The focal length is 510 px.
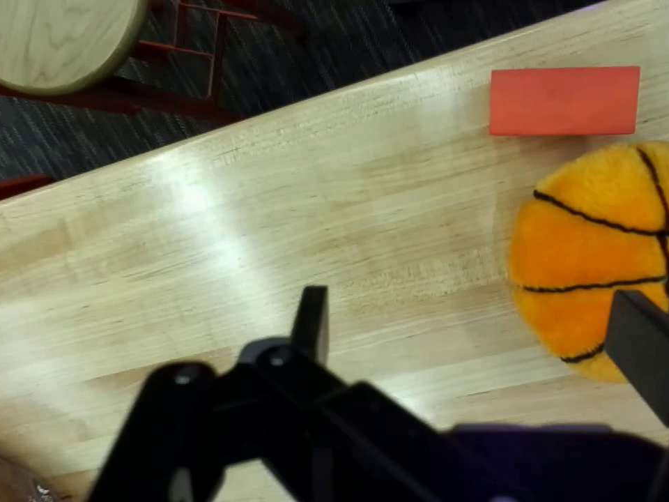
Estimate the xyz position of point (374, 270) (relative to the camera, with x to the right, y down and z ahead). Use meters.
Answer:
(0.030, 0.014, 0.371)

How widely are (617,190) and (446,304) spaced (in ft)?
0.510

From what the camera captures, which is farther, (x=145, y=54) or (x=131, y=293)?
(x=145, y=54)

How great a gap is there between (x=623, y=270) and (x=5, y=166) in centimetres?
170.7

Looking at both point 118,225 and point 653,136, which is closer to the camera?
point 653,136

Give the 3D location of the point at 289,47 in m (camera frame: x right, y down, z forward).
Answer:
(-0.105, -0.486, 1.235)

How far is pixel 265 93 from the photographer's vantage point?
1.273 meters

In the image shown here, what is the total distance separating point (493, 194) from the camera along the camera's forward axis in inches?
13.37

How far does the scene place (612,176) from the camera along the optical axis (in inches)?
9.51

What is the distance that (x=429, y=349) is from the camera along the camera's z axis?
0.376 metres

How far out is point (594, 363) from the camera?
25.7 cm

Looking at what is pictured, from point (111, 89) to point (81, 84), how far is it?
127mm

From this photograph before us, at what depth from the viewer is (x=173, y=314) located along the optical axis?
0.417 metres

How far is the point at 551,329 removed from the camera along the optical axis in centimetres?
26.7

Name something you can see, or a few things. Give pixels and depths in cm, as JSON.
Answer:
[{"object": "ball", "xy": [654, 236], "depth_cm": 22.8}]

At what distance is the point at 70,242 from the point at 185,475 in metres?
0.385

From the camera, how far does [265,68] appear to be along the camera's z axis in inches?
49.60

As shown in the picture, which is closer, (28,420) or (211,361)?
(211,361)
